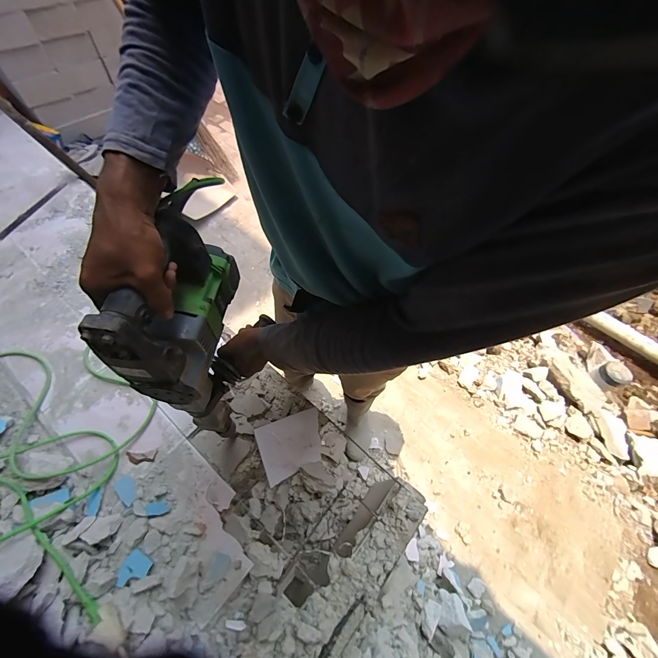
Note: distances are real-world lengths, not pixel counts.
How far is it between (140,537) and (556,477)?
1655 millimetres

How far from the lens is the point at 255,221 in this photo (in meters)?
1.969

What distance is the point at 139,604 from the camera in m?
0.577

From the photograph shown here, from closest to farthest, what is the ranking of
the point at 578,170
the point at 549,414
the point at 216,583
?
the point at 578,170 → the point at 216,583 → the point at 549,414

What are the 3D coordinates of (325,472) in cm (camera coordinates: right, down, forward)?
(-0.9, 34.8, 74.3)

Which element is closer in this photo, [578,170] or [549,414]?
[578,170]

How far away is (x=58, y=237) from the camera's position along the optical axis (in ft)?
3.496

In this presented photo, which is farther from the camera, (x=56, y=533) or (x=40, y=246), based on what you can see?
(x=40, y=246)

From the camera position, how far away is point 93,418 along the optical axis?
0.767 m

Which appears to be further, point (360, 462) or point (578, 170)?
point (360, 462)

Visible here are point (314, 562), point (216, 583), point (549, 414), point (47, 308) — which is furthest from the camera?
point (549, 414)

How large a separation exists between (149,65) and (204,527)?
778mm

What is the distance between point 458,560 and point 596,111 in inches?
59.01

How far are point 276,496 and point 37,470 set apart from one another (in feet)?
1.690

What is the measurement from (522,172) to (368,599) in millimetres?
836

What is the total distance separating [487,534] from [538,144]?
154.8cm

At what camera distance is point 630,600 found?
4.181ft

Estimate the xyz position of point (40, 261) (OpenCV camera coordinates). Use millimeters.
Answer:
(-946, -222, 1004)

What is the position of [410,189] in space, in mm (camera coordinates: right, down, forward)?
(51, -86, 189)

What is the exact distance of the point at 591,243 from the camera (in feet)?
0.498

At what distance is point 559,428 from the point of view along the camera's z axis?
1.541m

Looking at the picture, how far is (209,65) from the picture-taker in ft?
1.135

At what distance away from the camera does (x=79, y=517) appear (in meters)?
0.650
